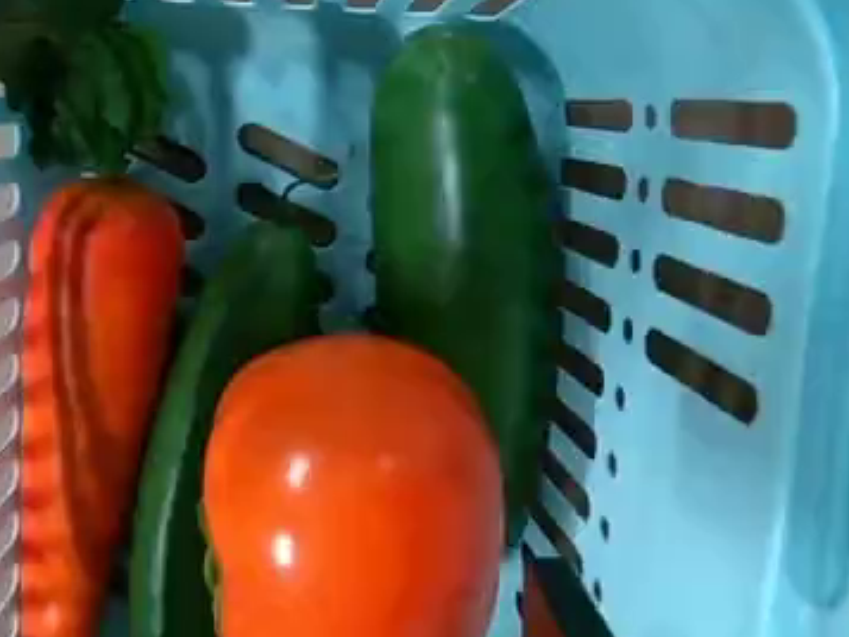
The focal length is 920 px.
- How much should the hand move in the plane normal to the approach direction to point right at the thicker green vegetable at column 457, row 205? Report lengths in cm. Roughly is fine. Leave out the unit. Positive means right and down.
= 5, -5
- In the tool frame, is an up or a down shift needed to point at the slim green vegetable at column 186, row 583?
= down
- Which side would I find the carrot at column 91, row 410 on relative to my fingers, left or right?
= left
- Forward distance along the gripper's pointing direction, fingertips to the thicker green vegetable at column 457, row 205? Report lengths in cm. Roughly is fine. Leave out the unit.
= 10
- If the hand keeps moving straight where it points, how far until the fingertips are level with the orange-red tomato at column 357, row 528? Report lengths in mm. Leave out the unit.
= 34
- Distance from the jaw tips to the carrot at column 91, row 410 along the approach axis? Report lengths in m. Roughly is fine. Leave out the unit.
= 0.10
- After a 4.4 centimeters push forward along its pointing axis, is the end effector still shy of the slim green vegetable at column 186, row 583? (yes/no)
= yes
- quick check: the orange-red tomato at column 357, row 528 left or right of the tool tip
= right
